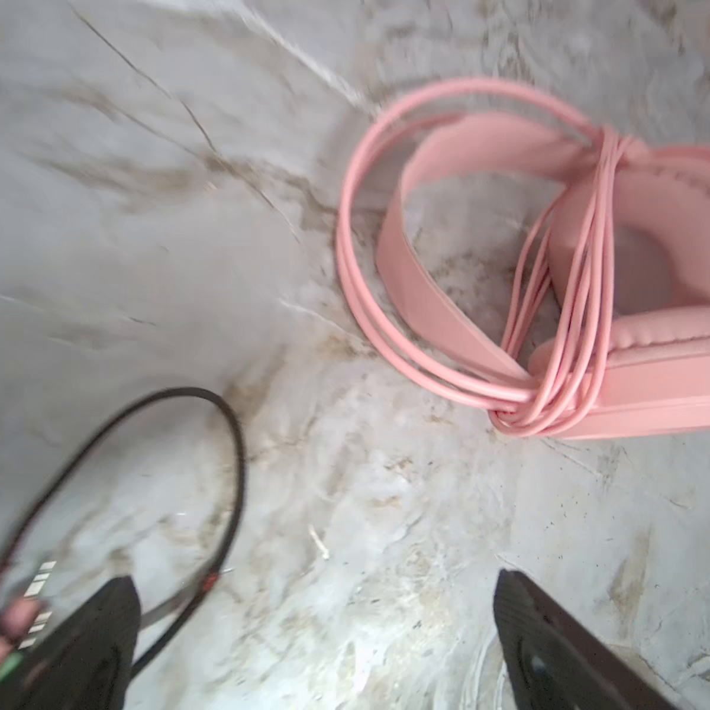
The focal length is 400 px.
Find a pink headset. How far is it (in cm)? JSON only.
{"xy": [683, 365], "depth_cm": 16.0}
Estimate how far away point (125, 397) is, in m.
0.19
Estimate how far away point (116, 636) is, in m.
0.09
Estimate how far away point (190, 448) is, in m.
0.19
